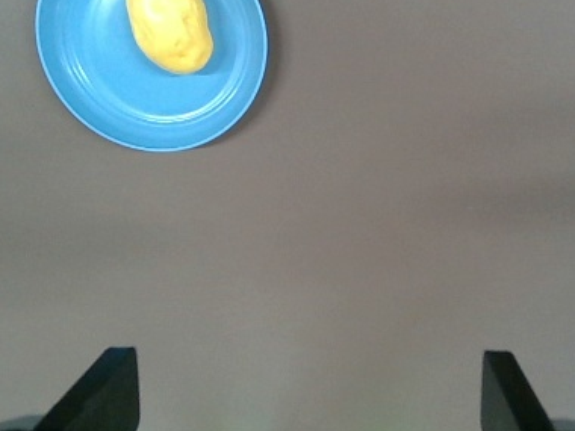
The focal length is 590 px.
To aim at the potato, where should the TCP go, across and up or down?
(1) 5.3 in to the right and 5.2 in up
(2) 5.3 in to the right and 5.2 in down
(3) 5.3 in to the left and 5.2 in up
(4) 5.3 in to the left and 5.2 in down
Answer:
(3) 5.3 in to the left and 5.2 in up
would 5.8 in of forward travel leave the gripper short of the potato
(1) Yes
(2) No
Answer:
(1) Yes
